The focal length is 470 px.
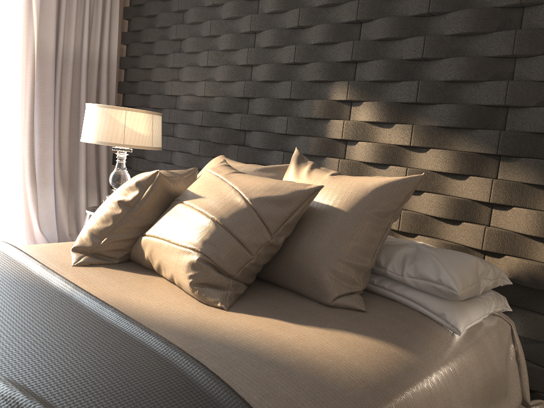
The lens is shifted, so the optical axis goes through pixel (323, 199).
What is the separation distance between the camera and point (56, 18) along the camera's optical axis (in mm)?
3542

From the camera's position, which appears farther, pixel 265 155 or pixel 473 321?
pixel 265 155

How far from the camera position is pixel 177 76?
3407mm

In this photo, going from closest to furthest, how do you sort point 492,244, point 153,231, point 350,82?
1. point 153,231
2. point 492,244
3. point 350,82

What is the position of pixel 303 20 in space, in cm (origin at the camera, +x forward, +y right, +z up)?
(257, -11, 98)

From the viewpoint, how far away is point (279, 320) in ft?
4.46

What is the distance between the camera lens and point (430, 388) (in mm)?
1241

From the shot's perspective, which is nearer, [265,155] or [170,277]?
[170,277]

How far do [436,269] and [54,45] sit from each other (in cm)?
331

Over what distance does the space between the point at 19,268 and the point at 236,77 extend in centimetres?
180

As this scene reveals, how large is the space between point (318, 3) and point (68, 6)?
224 centimetres

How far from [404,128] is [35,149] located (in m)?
2.82

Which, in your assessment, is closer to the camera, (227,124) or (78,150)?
(227,124)

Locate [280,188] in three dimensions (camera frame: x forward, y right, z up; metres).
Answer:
(1.57, -0.14, 0.04)

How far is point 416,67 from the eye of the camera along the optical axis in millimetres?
2170

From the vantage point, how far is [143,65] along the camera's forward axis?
143 inches

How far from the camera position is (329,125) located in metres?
2.48

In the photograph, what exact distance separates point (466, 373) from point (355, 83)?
4.85 feet

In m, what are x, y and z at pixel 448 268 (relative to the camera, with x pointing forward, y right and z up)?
(1.62, 0.43, -0.24)

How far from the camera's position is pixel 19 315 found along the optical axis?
1152mm

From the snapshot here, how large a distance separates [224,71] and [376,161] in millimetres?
1312

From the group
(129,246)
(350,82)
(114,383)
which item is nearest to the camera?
(114,383)

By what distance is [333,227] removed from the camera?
5.24 feet
